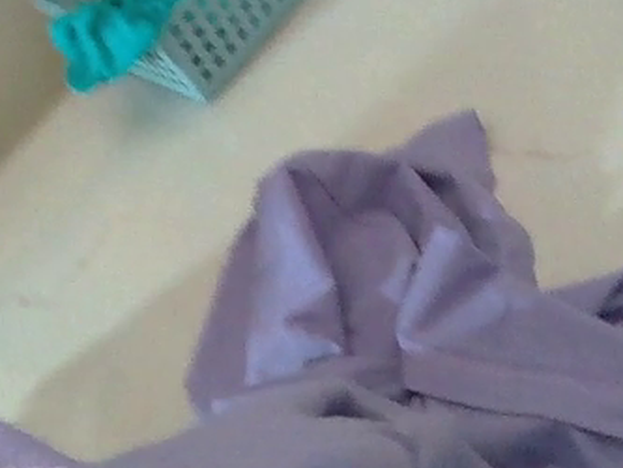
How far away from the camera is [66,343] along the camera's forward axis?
1.698 ft

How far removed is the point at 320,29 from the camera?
59.5cm

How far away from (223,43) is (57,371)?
0.281 meters

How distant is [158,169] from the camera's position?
1.916ft

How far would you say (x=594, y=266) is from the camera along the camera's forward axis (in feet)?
1.249

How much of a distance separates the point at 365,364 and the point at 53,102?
544 mm

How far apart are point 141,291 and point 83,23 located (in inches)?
8.26

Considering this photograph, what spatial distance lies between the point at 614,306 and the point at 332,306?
13.5 centimetres

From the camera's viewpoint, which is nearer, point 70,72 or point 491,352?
point 491,352

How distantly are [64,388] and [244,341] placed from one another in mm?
147

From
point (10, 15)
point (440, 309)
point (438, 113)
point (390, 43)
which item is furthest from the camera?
point (10, 15)

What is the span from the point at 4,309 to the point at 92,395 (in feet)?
0.465

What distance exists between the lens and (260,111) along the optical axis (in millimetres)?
569

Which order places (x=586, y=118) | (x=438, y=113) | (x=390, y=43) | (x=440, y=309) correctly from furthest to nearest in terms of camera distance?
(x=390, y=43) > (x=438, y=113) > (x=586, y=118) > (x=440, y=309)

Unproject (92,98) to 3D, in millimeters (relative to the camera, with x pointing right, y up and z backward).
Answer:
(-206, 127, -690)

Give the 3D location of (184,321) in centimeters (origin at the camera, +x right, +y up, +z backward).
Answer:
(-8.4, -5.8, -48.0)

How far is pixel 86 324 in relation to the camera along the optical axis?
51.8 cm

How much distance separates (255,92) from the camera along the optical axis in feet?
1.919

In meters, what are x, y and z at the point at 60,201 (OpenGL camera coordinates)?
(-0.213, 0.028, -0.618)

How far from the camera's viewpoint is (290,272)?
398 mm

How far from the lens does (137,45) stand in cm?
53.5

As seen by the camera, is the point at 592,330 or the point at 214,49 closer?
the point at 592,330

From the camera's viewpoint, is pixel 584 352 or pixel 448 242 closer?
pixel 584 352
